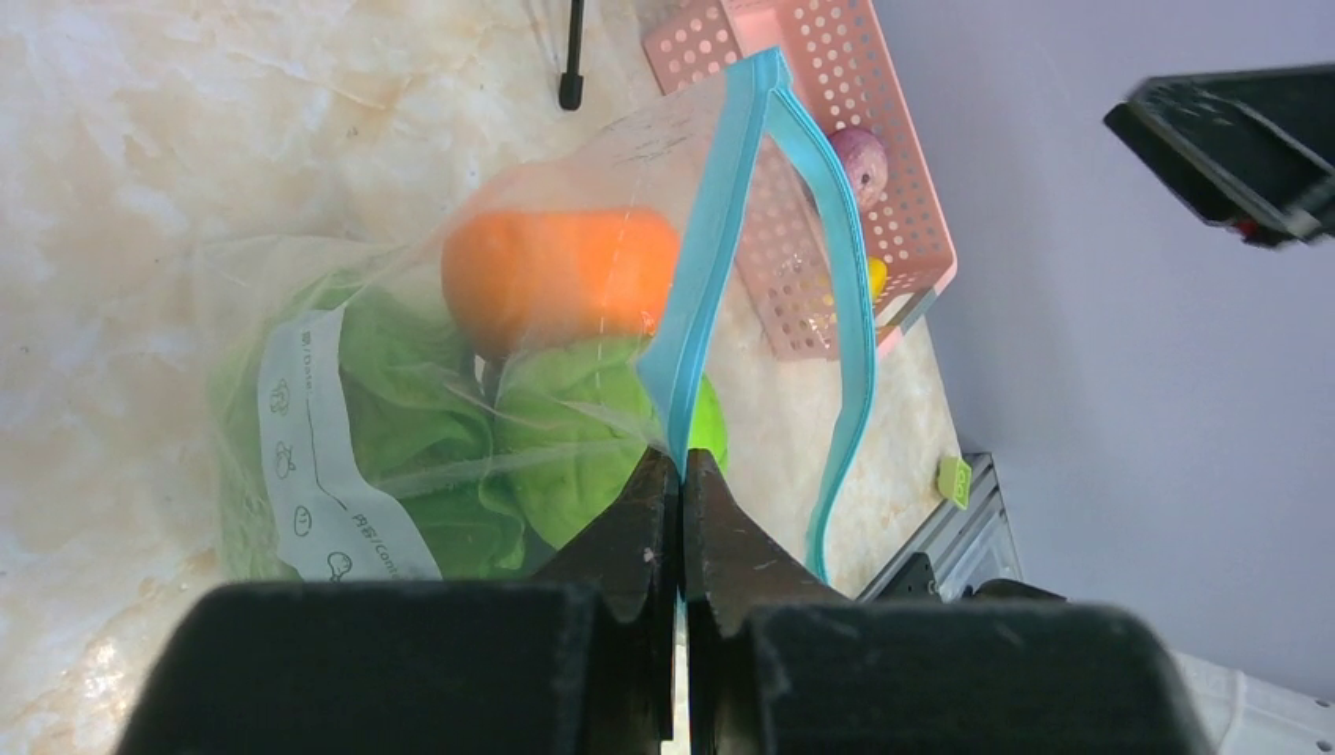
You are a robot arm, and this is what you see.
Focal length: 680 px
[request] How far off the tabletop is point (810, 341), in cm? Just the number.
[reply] 4
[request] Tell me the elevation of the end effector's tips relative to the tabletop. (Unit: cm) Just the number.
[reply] 23
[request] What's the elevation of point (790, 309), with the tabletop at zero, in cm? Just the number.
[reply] 3
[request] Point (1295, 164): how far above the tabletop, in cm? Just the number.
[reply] 33
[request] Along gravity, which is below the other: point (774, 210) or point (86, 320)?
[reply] point (86, 320)
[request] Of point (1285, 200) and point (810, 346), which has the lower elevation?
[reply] point (810, 346)
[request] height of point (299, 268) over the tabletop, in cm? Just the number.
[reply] 0
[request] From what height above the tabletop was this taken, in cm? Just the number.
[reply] 34
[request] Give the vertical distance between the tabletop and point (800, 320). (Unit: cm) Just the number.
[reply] 4
